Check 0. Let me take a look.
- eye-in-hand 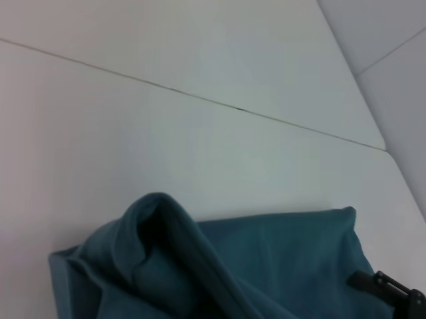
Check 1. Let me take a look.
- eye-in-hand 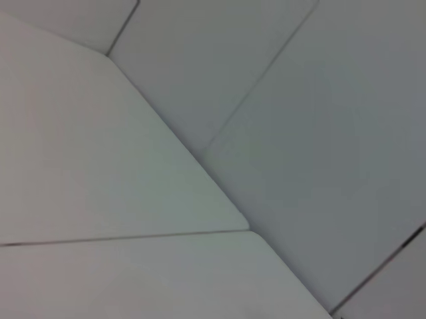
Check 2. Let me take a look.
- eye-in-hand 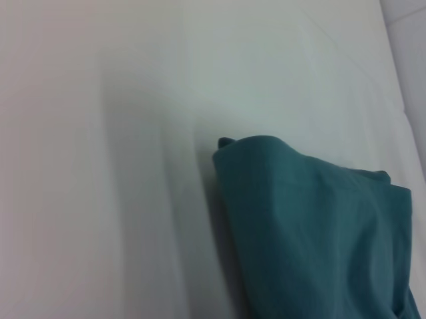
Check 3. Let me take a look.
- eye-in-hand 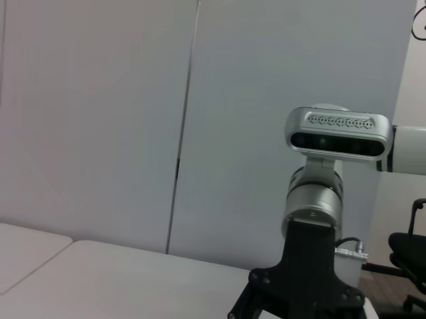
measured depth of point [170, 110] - 0.815 meters
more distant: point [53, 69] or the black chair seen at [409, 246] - the black chair seen at [409, 246]
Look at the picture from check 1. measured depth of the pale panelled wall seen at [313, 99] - 0.745 meters
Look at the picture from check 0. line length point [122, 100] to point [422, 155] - 0.680 meters
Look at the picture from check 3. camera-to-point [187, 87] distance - 0.804 meters
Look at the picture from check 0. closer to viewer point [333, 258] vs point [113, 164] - point [113, 164]
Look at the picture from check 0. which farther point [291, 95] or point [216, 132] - point [291, 95]
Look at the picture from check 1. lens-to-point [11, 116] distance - 0.552 meters
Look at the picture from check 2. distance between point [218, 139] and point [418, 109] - 0.638 meters
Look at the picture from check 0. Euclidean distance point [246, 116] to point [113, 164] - 0.236 meters
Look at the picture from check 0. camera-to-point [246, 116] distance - 0.531 meters
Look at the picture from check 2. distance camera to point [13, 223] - 0.141 meters
